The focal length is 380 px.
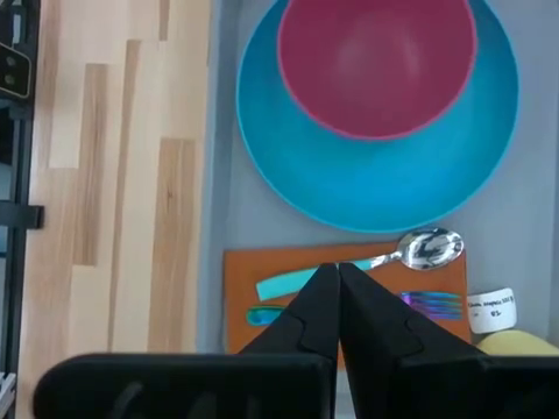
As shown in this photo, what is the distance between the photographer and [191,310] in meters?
0.389

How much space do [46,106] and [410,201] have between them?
38.5 centimetres

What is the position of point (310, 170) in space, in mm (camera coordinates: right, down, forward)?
(30, -38, 367)

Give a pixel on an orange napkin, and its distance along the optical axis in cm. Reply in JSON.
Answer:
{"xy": [243, 281], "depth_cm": 37.4}

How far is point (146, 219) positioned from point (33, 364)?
198 mm

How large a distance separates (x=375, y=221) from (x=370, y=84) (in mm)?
128

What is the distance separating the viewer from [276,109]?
1.210ft

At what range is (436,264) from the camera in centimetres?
34.4

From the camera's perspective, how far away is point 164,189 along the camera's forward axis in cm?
39.3

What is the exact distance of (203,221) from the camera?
36.5 centimetres

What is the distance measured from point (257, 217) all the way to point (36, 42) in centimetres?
29.8

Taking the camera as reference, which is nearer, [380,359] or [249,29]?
[380,359]

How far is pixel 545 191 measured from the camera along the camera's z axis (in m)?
0.347

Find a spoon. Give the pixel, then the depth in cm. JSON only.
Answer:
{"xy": [422, 249], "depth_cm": 34.3}

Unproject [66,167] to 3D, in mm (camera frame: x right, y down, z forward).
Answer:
(-221, -44, 406)

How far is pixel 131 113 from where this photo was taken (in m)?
0.398

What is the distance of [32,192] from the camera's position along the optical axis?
41.1 cm

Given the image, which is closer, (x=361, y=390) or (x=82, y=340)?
(x=361, y=390)

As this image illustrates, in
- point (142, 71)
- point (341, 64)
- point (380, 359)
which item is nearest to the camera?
point (380, 359)
